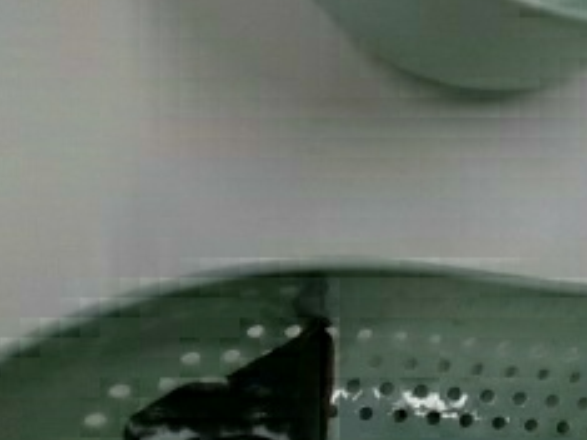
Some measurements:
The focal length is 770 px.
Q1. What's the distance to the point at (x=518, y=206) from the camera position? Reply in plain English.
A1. 230 millimeters, roughly.

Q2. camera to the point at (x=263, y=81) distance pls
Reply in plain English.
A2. Looks like 221 millimeters.

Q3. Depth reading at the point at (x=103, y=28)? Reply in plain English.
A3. The point at (x=103, y=28) sits about 214 millimeters away.

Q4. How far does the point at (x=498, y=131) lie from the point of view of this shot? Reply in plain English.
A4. Around 231 millimeters.

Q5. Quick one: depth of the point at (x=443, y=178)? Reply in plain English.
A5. The point at (x=443, y=178) sits about 227 millimeters away.

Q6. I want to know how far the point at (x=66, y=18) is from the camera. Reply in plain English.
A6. The point at (x=66, y=18) sits about 213 millimeters away.

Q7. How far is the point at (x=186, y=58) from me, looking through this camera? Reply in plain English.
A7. Close to 217 millimeters.

